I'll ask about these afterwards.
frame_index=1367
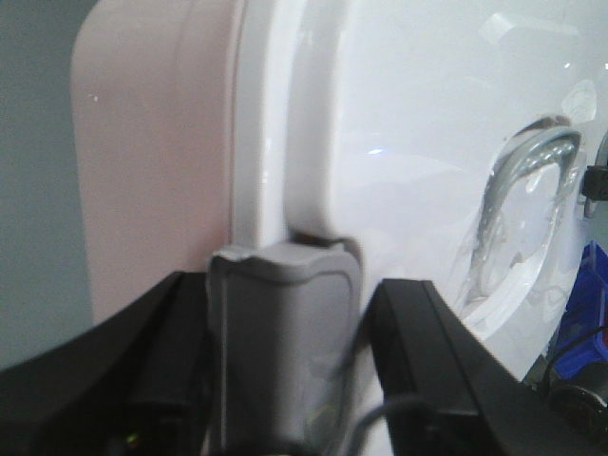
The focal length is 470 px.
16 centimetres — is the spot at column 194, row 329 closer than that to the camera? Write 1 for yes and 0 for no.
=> 1
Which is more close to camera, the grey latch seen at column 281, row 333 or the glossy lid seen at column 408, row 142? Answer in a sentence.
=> The grey latch is nearer the lens.
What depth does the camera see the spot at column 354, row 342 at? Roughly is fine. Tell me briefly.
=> Estimated at 11 centimetres.
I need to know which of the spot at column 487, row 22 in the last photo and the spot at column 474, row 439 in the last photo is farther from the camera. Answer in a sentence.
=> My answer is the spot at column 487, row 22 in the last photo.
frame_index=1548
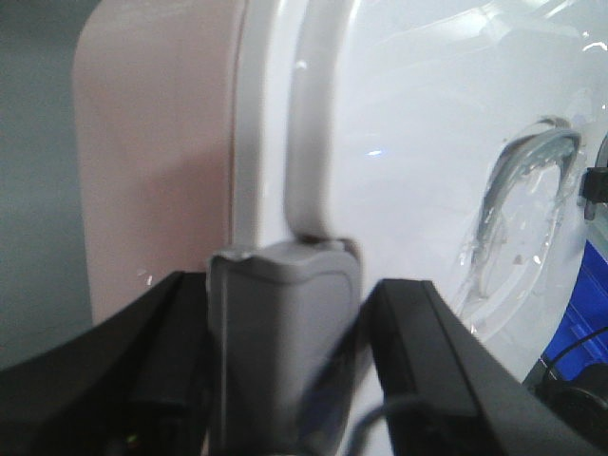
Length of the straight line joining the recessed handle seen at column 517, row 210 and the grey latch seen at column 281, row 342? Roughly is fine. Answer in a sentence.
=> My estimate is 15 centimetres.
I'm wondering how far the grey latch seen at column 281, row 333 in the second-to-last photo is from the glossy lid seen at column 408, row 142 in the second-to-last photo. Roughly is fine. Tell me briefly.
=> 6 centimetres or so.
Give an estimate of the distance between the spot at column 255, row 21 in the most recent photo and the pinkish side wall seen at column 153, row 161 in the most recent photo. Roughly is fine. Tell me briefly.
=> About 4 centimetres.
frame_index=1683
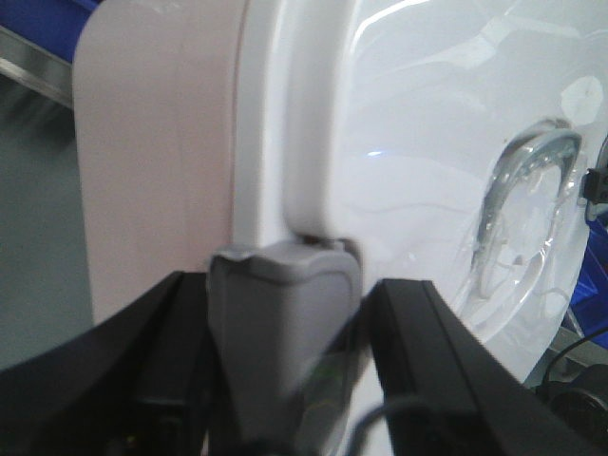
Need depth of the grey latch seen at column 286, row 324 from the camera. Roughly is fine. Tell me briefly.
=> Looks like 9 centimetres.
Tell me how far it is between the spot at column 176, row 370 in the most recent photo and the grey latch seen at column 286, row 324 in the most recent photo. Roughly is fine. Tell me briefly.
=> ~2 centimetres
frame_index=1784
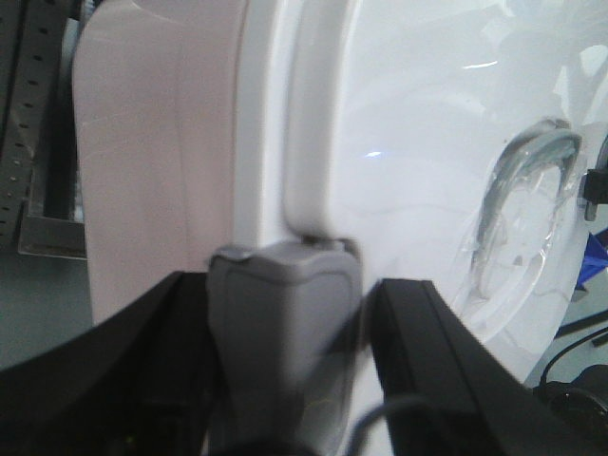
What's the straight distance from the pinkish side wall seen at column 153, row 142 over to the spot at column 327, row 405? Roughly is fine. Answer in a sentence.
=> The distance is about 8 centimetres.
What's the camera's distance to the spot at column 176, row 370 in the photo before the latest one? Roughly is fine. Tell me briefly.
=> Somewhere near 8 centimetres.
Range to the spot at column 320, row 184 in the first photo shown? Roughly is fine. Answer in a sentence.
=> I'd say 9 centimetres.
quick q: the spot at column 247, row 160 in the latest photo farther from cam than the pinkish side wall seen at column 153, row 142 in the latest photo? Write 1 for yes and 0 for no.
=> 0
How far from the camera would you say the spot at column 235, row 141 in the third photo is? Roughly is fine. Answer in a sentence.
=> It's roughly 10 centimetres from the lens.
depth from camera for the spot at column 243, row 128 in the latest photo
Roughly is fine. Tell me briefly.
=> Somewhere near 10 centimetres.
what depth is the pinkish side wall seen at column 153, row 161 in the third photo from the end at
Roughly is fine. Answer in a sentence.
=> I'd estimate 11 centimetres.
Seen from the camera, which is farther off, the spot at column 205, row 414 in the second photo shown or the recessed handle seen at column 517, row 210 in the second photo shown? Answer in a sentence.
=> That's the recessed handle seen at column 517, row 210 in the second photo shown.
